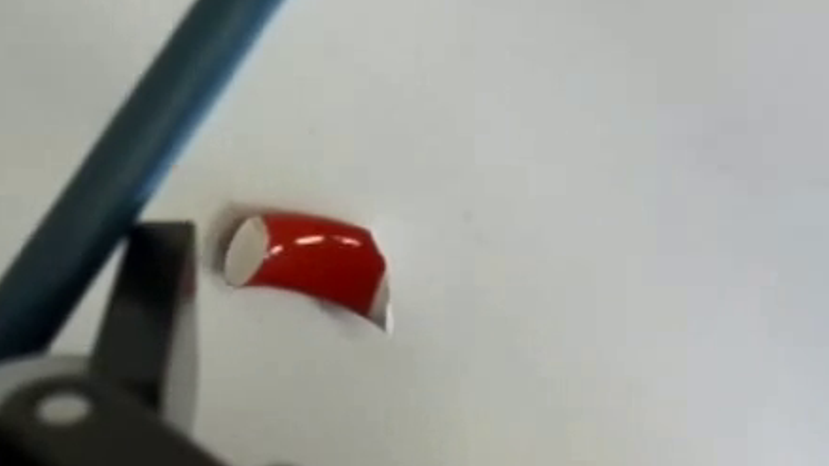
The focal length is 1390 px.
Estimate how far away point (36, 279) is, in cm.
16.1
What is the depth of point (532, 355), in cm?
30.8
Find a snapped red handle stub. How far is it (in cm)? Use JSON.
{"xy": [305, 254], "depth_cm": 27.7}
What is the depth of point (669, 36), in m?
0.278
